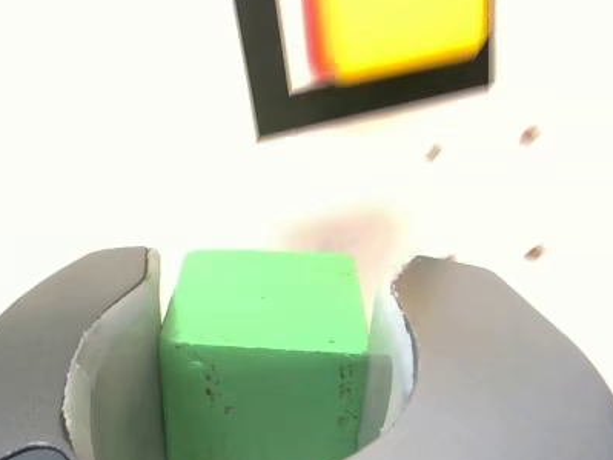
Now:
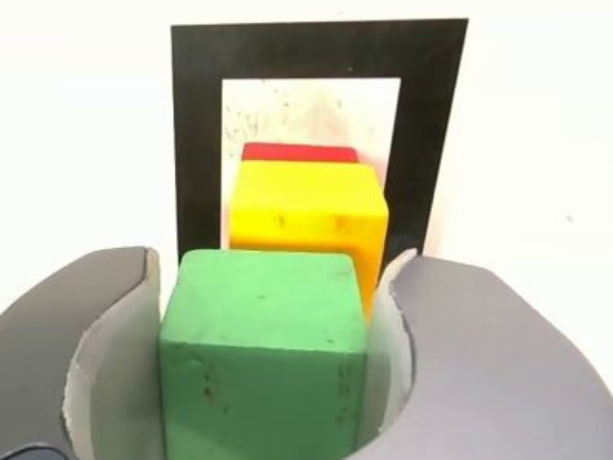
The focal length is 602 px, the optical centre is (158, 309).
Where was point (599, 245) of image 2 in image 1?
out of view
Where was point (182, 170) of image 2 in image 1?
[241, 8]
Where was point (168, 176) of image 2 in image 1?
[228, 18]
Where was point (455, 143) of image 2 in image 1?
out of view
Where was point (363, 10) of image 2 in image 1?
out of view
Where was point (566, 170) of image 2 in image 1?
out of view
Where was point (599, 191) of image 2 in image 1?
out of view
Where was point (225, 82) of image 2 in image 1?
out of view
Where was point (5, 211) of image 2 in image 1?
[74, 102]
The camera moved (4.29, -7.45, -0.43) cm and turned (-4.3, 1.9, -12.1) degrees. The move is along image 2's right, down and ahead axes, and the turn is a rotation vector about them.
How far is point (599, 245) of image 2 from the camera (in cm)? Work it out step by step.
In image 1: out of view, so can't triangulate
Estimated depth ≈ 22.1 cm
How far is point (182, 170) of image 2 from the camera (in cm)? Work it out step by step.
In image 1: (241, 8)
Lens distortion: small
With the camera's turn undone = (241, 8) rotated by (4.3, -1.9, 12.1) degrees = (292, -25)
Disparity in y = -25 − 170 = -195 px
Pixels from centre = -25 − 309 = -334 px
Depth = (focal length × move down − pixels from centre × move ahead) / disparity = (602 × (-7.45) − (-334) × (-0.43)) / (-195) = (-4484.9 − 143.62) / (-195) = -4628.52 / (-195) = 23.7 cm
